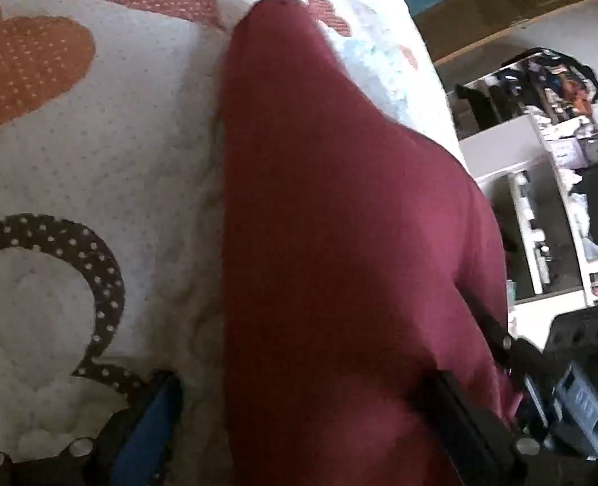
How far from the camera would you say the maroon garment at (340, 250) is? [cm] 11.1 centimeters
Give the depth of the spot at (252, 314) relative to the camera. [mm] 111 millimeters
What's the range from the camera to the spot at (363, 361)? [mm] 101 millimeters
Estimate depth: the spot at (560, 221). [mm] 1425 millimeters
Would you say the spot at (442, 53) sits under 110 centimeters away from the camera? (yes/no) No
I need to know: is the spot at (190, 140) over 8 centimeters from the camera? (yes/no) Yes
